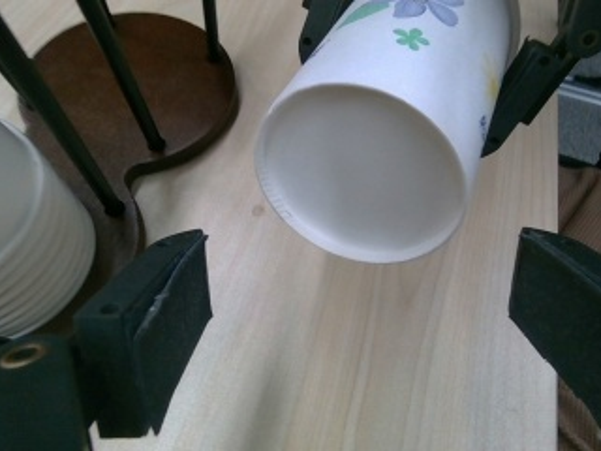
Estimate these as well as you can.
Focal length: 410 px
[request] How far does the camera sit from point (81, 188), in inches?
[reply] Point (81, 188) sits about 7.3 in away.
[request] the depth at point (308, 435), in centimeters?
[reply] The camera is 15.7 cm from point (308, 435).
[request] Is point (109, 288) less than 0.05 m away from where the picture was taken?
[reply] No.
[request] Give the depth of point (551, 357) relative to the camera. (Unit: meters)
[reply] That's 0.078 m.
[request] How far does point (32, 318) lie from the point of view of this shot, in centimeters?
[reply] Approximately 15.2 cm.
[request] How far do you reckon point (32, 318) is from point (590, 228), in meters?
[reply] Best guess: 0.335 m.
